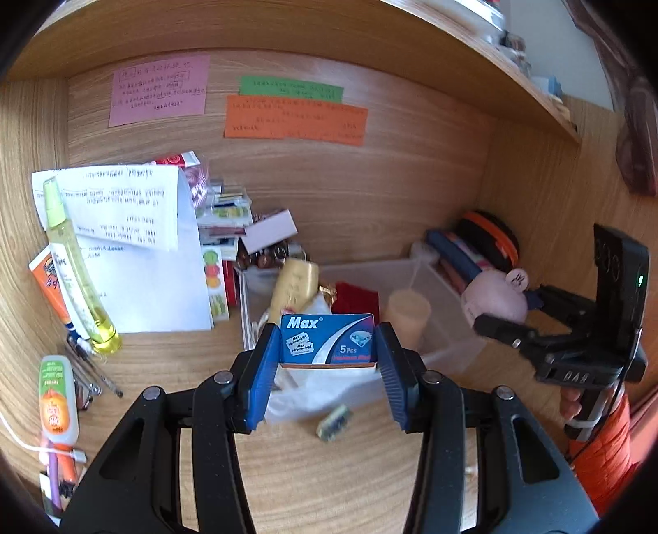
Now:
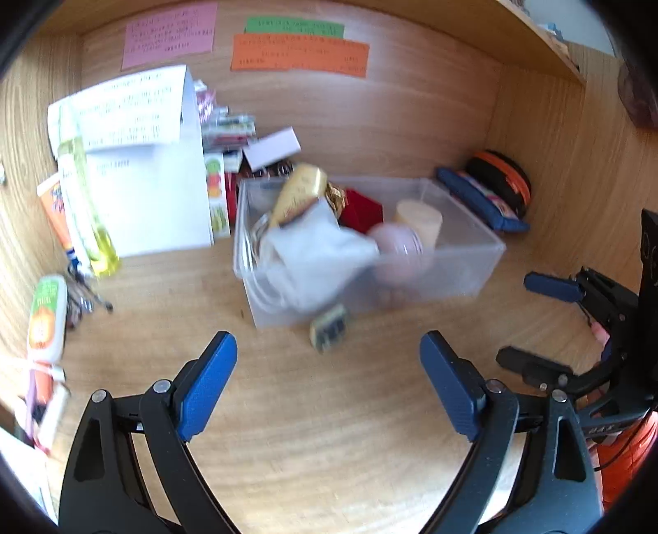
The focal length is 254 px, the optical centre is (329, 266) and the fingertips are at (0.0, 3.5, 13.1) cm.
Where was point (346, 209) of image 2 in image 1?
[337, 304]
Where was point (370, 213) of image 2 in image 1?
[364, 304]
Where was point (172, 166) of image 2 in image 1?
[170, 258]
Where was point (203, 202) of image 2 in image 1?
[202, 291]
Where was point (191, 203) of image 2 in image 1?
[191, 292]
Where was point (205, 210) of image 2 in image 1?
[204, 297]
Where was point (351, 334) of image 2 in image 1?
[352, 425]
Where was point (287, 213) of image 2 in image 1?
[284, 310]
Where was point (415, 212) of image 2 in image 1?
[406, 305]
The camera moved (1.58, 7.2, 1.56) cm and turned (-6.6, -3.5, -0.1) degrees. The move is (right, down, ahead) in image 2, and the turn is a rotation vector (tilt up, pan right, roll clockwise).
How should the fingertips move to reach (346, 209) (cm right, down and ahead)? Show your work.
Same point in image 1: (337, 304)
Lens distortion: small
With the camera's turn undone = (337, 304) rotated by (6.6, 3.5, 0.1) degrees = (352, 275)
Parallax in y = 275 − 209 = 66 px
Pixels from centre = 275 − 266 = 9 px
Depth = (focal length × move down − pixels from centre × move ahead) / parallax = (254 × 7.2 − 9 × 1.56) / 66 = (1828.8 − 14.04) / 66 = 1814.76 / 66 = 27.5 cm
Right of the camera ≈ 1.9 cm
Down from the camera ≈ -6.4 cm
Offset = (right, down, depth) − fingertips = (1.9, -6.4, 27.5) − (0.0, 3.5, 13.1) = (1.9, -9.9, 14.4) cm
Between the fingers? no
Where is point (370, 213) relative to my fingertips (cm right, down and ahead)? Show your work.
Same point in image 1: (364, 304)
Lens distortion: small
With the camera's turn undone = (364, 304) rotated by (6.6, 3.5, 0.1) degrees = (379, 275)
Parallax in y = 275 − 213 = 62 px
Pixels from centre = 275 − 266 = 9 px
Depth = (focal length × move down − pixels from centre × move ahead) / parallax = (254 × 7.2 − 9 × 1.56) / 62 = (1828.8 − 14.04) / 62 = 1814.76 / 62 = 29.3 cm
Right of the camera ≈ 4.9 cm
Down from the camera ≈ -6.3 cm
Offset = (right, down, depth) − fingertips = (4.9, -6.3, 29.3) − (0.0, 3.5, 13.1) = (4.9, -9.8, 16.2) cm
Between the fingers? no
